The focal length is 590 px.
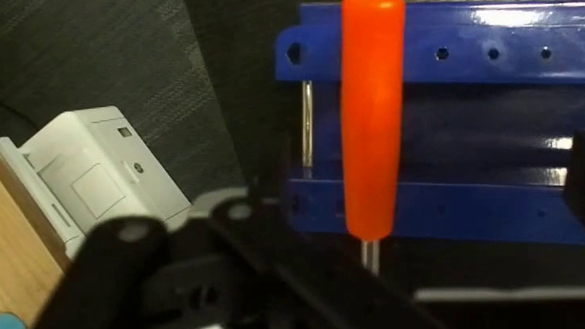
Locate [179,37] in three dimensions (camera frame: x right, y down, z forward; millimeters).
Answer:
(-284, -321, 1494)

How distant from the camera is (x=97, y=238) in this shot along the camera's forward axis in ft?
0.353

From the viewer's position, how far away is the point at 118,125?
152.6cm

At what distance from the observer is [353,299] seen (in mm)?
86

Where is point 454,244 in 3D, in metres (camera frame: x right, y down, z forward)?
(0.103, 0.051, 0.367)

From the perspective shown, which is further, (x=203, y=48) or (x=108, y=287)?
(x=203, y=48)

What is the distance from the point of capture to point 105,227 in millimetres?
110

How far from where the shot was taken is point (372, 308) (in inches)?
3.29

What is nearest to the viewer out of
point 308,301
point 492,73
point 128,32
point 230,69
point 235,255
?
point 308,301

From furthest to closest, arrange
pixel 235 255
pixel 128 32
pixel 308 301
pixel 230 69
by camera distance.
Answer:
pixel 128 32
pixel 230 69
pixel 235 255
pixel 308 301

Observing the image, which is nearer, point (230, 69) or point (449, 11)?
point (449, 11)

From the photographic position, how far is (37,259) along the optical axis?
30.19 inches

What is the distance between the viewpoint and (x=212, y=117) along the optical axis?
149.4 cm

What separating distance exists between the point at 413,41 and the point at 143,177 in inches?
51.73

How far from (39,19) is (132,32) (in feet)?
0.882

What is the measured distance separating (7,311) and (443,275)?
627 mm

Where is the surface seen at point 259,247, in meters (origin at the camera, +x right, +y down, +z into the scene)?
(-0.006, 0.015, 0.104)

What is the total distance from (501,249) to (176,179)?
1.245 meters

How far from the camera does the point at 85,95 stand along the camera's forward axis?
157.9 centimetres

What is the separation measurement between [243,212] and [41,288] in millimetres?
732

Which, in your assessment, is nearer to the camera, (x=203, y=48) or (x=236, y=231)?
(x=236, y=231)

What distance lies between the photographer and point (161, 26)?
150.4 centimetres

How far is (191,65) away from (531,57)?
1359 millimetres
